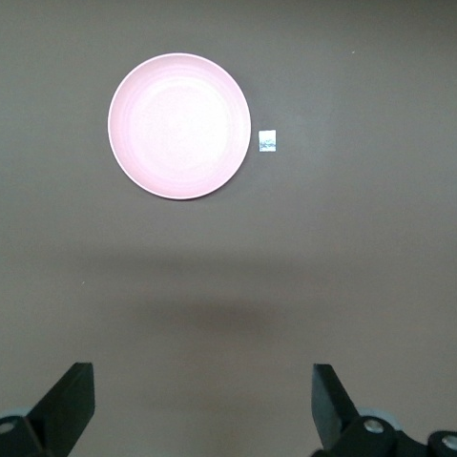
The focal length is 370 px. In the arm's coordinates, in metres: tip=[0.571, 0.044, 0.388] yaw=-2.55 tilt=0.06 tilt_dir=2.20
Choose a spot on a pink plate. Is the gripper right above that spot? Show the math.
Pink plate: pixel (178, 118)
Where the gripper would land: (219, 234)
Gap right in the image ≈ -0.055 m
Gap up in the image ≈ 0.168 m
Image right, in the arm's axes = (cos(yaw), sin(yaw)) = (cos(-2.55), sin(-2.55)) = (-0.830, -0.558)
Image up, in the arm's axes = (-sin(yaw), cos(yaw)) = (0.558, -0.830)
Move = gap right × image right + gap up × image up = -0.055 × (-0.830, -0.558) + 0.168 × (0.558, -0.830) = (0.139, -0.109) m
New position = tip + move = (0.571, 0.044) + (0.139, -0.109) = (0.710, -0.065) m
Length of the move = √(0.139² + (-0.109)²) = 0.177 m
Lined up (within 0.02 m)? 0.177 ≥ 0.02, so no
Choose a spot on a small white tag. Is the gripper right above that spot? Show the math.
Small white tag: pixel (265, 136)
Where the gripper would land: (219, 234)
Gap right in the image ≈ 0.070 m
Gap up in the image ≈ 0.141 m
Image right, in the arm's axes = (cos(yaw), sin(yaw)) = (cos(-2.55), sin(-2.55)) = (-0.830, -0.558)
Image up, in the arm's axes = (-sin(yaw), cos(yaw)) = (0.558, -0.830)
Move = gap right × image right + gap up × image up = 0.070 × (-0.830, -0.558) + 0.141 × (0.558, -0.830) = (0.021, -0.156) m
New position = tip + move = (0.571, 0.044) + (0.021, -0.156) = (0.592, -0.112) m
Length of the move = √(0.021² + (-0.156)²) = 0.157 m
Lined up (within 0.02 m)? 0.157 ≥ 0.02, so no
